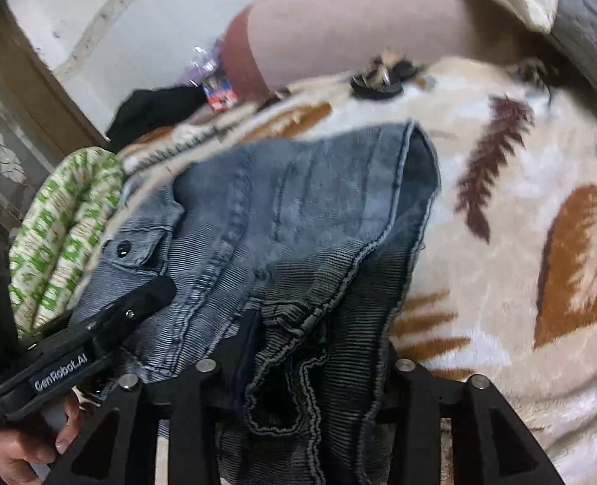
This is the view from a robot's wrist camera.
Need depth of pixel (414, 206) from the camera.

12.8cm

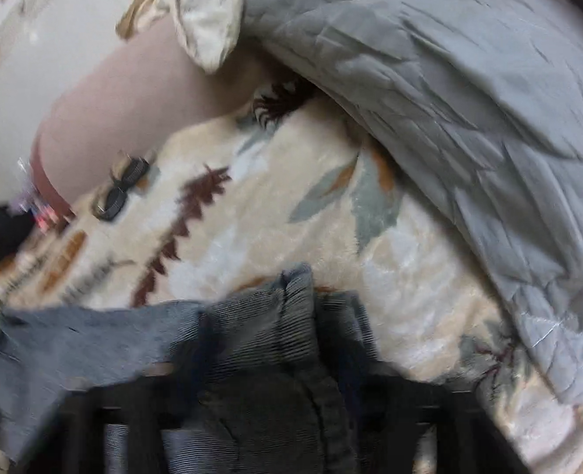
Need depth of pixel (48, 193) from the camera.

40.9cm

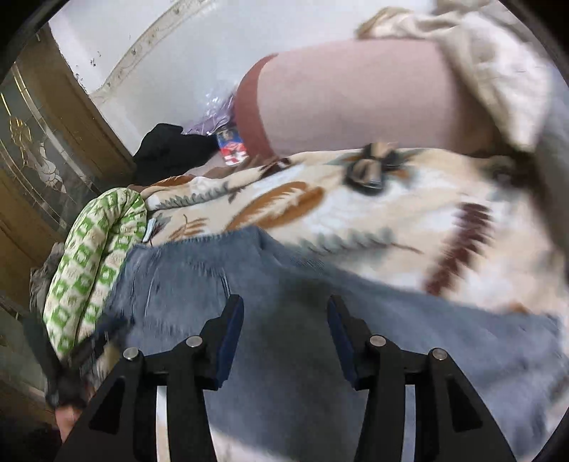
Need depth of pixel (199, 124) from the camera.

49.8cm

